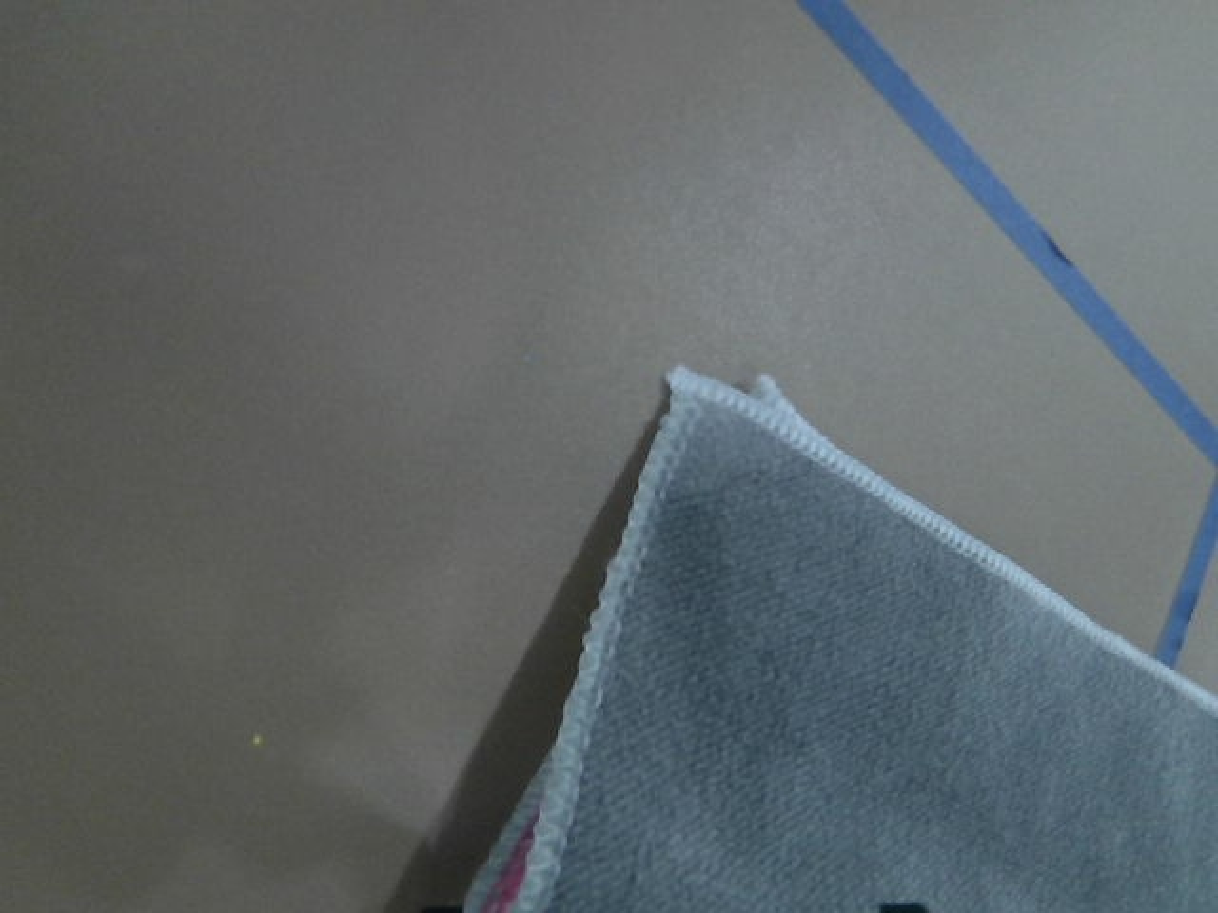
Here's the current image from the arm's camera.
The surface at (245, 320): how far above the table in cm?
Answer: approximately 0.0 centimetres
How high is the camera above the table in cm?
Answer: approximately 15.7 centimetres
